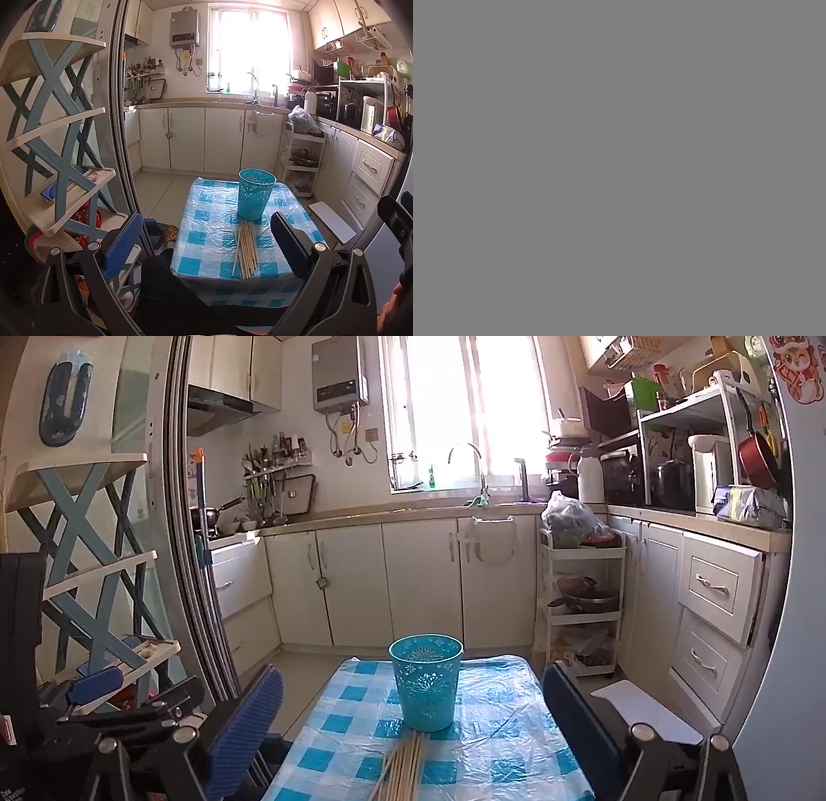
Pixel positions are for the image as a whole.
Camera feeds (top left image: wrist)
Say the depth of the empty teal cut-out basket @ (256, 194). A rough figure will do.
approx. 50 cm
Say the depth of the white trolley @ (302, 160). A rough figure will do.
approx. 119 cm
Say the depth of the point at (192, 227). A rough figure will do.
approx. 52 cm
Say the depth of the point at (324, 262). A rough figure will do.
approx. 5 cm
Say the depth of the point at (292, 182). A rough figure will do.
approx. 132 cm
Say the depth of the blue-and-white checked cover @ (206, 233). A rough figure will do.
approx. 50 cm
